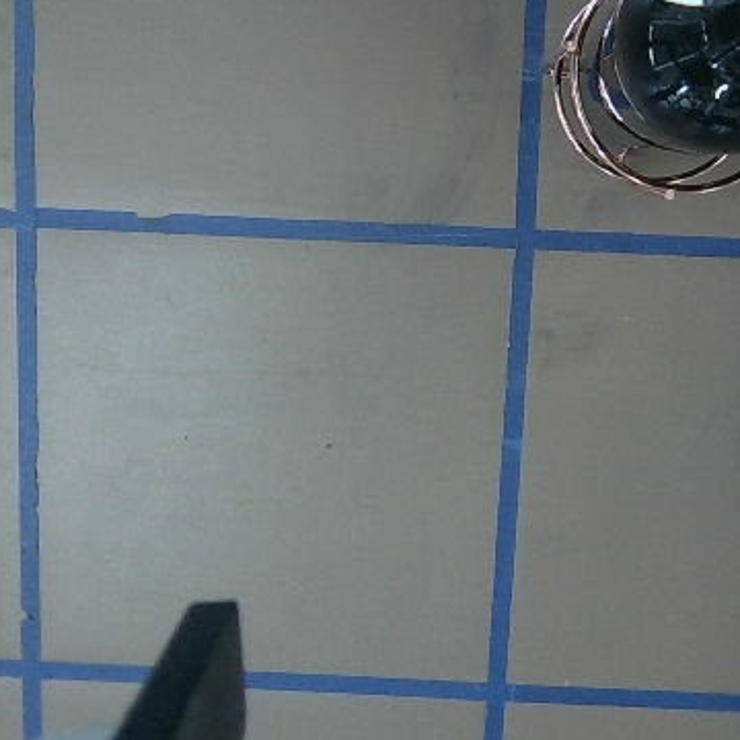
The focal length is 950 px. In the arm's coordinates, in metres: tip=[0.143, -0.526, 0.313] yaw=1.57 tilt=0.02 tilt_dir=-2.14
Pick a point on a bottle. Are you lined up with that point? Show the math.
Bottle: at (734, 23)
Spot straight below the gripper: (494, 332)
Gap right in the picture ≈ 0.063 m
Gap up in the picture ≈ 0.115 m
Picture right, in the arm's axes = (cos(yaw), sin(yaw)) = (cos(1.57), sin(1.57)) = (0.001, 1.000)
Picture up, in the arm's axes = (-sin(yaw), cos(yaw)) = (-1.000, 0.001)
Move = gap right × picture right + gap up × picture up = 0.063 × (0.001, 1.000) + 0.115 × (-1.000, 0.001) = (-0.115, 0.063) m
Goal = tip + move = (0.143, -0.526) + (-0.115, 0.063) = (0.028, -0.463) m
Length of the move = √((-0.115)² + 0.063²) = 0.131 m
Lined up (within 0.02 m)? 0.131 ≥ 0.02, so no
